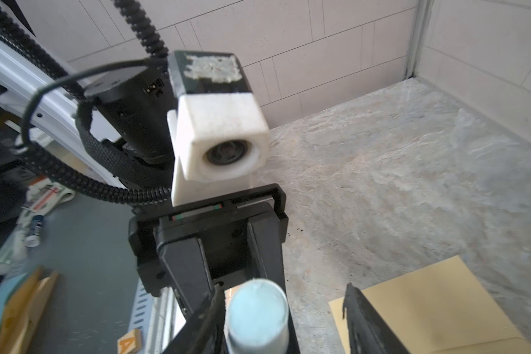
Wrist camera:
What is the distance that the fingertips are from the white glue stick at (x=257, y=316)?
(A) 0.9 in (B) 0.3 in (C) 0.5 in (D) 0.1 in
A
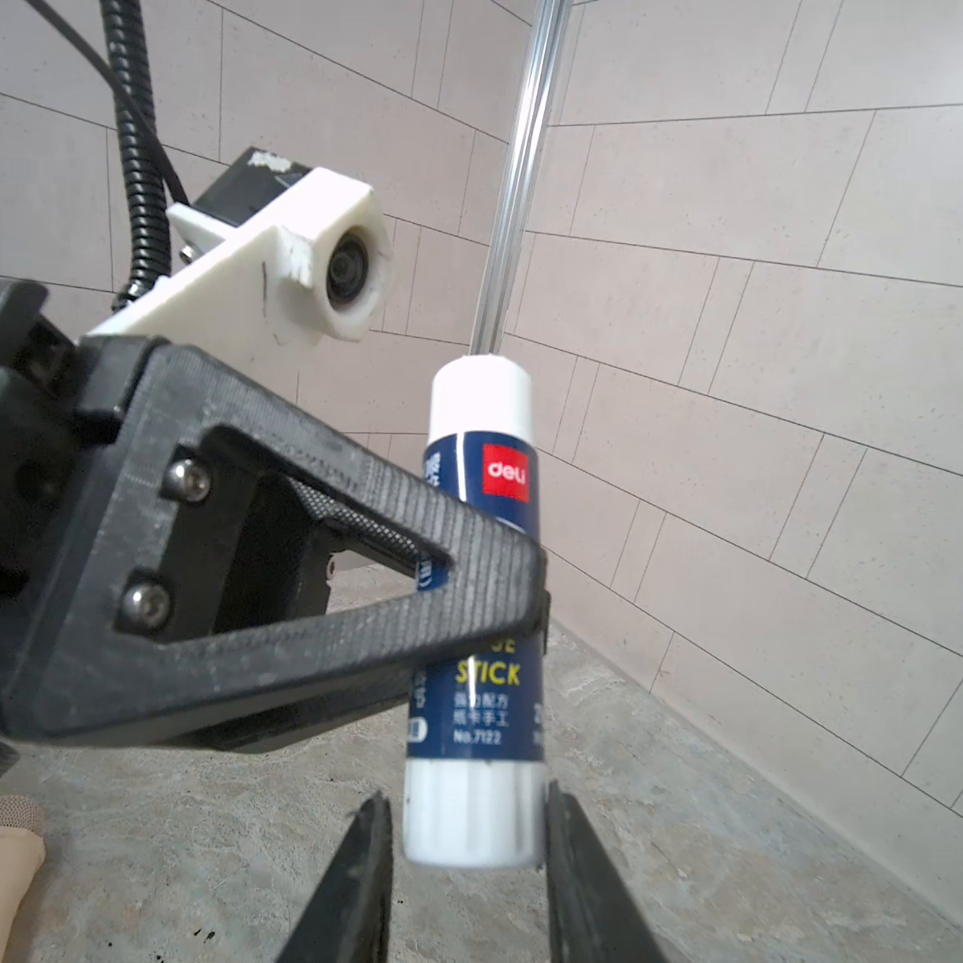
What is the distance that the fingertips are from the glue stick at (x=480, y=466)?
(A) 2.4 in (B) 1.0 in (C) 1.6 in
A
